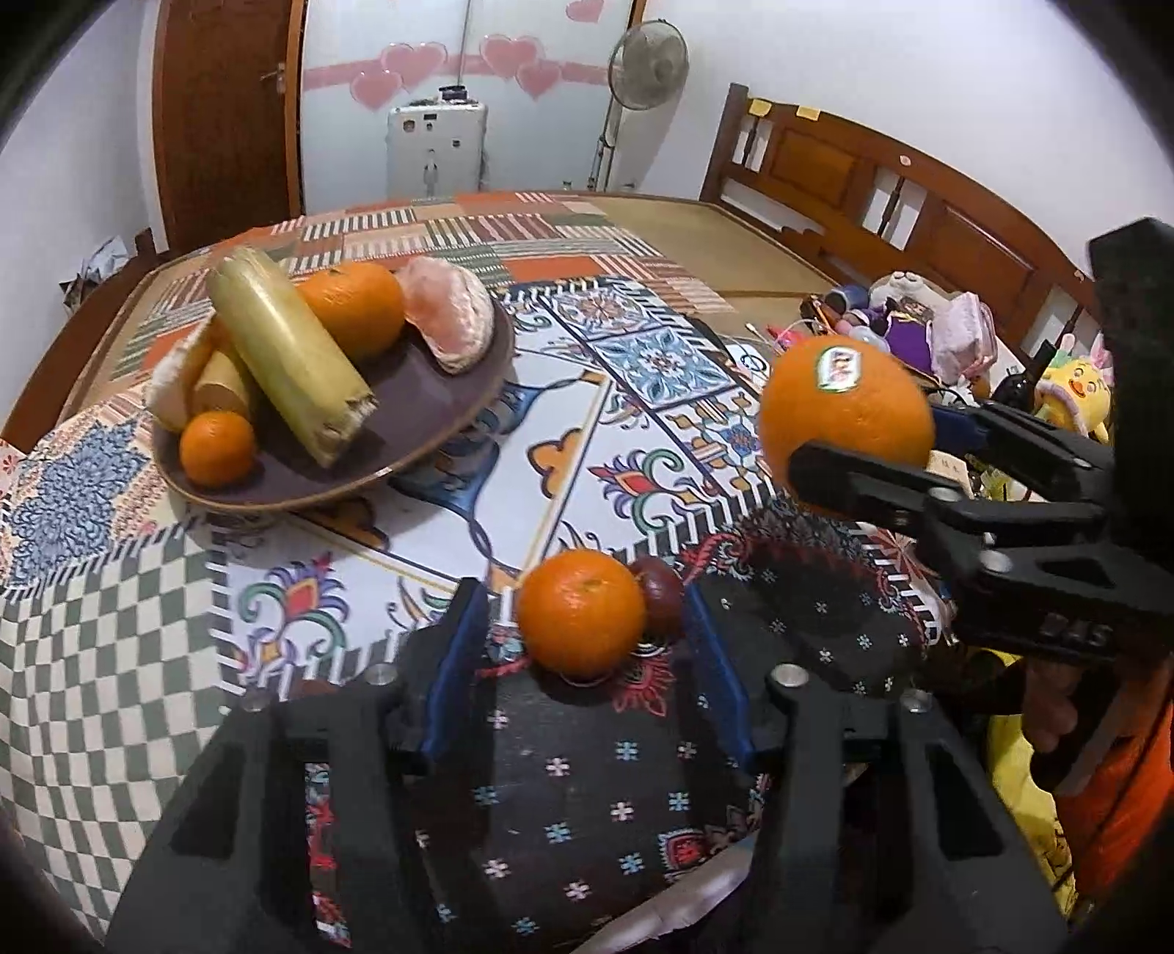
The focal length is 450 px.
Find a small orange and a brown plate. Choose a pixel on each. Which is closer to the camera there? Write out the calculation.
Small orange: at (580, 604), depth ≈ 11.3 cm
Brown plate: at (425, 405), depth ≈ 18.8 cm
Compare the depths: 11.3 < 18.8
Answer: small orange
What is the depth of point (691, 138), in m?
1.437
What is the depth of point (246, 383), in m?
0.146
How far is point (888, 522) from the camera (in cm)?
9.6
